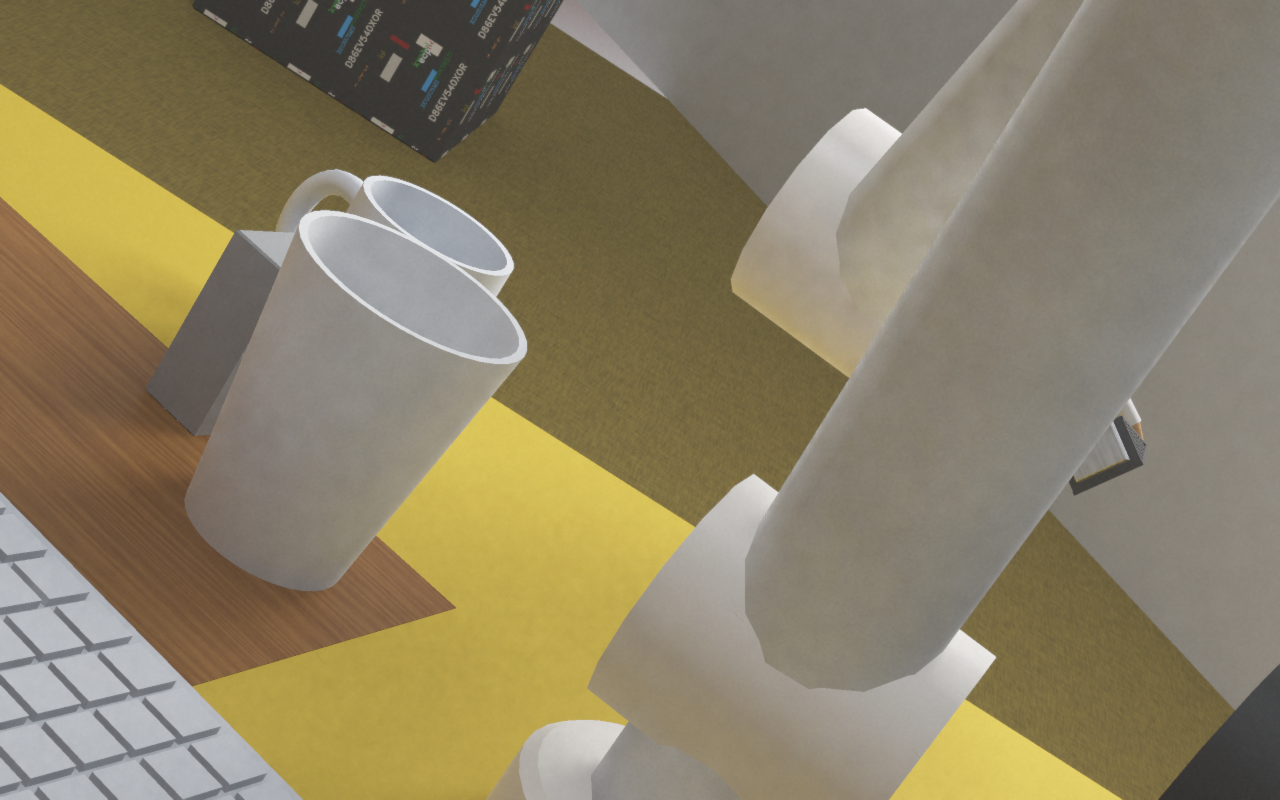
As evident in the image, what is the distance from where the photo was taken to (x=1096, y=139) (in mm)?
486

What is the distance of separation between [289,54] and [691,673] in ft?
10.420

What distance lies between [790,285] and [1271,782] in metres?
0.271

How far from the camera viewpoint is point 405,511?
2.678 ft

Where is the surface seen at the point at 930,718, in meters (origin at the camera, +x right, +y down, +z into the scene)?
(0.078, 0.085, 0.590)

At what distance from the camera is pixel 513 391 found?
299.3 cm

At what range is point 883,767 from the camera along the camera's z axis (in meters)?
0.587

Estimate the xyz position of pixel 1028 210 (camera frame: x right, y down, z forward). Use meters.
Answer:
(0.089, -0.043, 0.503)

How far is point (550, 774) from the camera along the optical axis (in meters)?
0.637

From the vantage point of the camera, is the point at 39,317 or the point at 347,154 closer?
the point at 39,317

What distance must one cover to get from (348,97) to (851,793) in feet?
10.420

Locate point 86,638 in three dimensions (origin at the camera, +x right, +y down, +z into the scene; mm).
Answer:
(-150, 65, 598)

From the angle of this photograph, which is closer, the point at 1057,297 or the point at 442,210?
the point at 1057,297

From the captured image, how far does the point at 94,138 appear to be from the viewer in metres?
2.920

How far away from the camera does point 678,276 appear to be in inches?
154.31

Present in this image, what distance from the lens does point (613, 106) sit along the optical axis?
475.5cm

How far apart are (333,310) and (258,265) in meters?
0.091

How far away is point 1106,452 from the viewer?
3.003 ft

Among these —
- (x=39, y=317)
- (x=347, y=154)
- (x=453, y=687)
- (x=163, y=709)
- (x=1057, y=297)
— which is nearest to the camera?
(x=1057, y=297)

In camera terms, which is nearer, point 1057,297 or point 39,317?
point 1057,297

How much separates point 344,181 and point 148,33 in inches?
105.44

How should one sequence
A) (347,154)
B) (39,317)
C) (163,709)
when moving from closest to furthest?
(163,709) < (39,317) < (347,154)

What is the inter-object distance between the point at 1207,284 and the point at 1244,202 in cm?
3.0
